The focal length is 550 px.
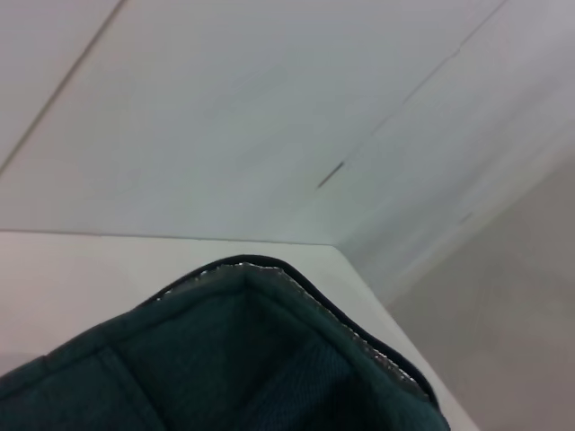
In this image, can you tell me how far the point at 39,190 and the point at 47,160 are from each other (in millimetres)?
31

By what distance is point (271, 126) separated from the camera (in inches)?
18.99

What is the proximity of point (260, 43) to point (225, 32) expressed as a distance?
0.036m

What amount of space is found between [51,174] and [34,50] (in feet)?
0.354

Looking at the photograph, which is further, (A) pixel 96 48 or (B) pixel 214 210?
(B) pixel 214 210

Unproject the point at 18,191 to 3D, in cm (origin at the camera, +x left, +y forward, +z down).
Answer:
(17.8, 37.3, -1.8)

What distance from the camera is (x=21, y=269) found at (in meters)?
0.386

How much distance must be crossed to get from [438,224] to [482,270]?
1.527 feet

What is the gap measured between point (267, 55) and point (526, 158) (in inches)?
35.66

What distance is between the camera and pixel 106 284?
440 mm

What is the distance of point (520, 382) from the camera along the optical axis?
5.019 feet

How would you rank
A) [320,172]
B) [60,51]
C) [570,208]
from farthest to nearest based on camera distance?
1. [570,208]
2. [320,172]
3. [60,51]

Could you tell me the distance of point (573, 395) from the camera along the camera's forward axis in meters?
1.478

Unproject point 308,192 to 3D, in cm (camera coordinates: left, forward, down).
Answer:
(-3.2, 65.2, -3.1)

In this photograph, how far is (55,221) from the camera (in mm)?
423

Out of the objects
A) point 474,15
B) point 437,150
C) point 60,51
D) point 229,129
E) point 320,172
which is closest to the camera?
point 60,51

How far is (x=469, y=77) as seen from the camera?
25.26 inches

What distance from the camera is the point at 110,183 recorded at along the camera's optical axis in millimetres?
422

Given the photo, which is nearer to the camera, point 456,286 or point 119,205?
point 119,205

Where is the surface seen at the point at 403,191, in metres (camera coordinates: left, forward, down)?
(-0.191, 0.857, -0.041)

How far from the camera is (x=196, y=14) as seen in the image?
0.333m

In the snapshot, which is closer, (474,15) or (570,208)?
(474,15)

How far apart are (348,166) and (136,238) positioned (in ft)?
0.891
